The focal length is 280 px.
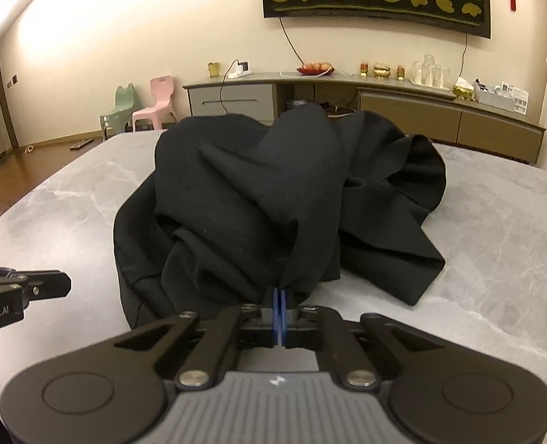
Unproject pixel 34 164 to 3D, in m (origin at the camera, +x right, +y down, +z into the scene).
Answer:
(-2.878, -0.727, 2.533)

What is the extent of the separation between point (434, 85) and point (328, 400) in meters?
1.905

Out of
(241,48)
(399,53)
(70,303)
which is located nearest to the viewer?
(70,303)

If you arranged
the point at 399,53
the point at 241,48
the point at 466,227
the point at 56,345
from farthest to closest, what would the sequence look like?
the point at 241,48 > the point at 399,53 > the point at 466,227 > the point at 56,345

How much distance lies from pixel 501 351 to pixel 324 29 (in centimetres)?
197.2

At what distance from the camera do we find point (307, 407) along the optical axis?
0.048 meters

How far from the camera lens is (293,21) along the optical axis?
160.1cm

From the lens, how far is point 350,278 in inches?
10.86

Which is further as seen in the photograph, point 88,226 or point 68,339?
point 88,226

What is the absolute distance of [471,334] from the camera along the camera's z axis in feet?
0.671

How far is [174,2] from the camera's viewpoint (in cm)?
170.9

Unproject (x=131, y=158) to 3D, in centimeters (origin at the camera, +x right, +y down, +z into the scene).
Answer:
(-33.7, -15.3, 61.3)

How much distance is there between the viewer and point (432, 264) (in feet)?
0.872

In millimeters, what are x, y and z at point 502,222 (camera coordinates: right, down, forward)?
(342, -4, 331)

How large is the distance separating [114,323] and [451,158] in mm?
637

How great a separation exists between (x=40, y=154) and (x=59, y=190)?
11.938 feet

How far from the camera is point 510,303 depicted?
0.221 meters

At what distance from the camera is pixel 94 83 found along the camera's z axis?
2388 mm

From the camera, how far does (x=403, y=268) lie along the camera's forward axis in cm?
25.8

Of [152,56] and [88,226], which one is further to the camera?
[152,56]

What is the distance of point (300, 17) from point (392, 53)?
652 mm

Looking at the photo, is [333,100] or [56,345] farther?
[333,100]

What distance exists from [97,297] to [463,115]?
1.725 meters
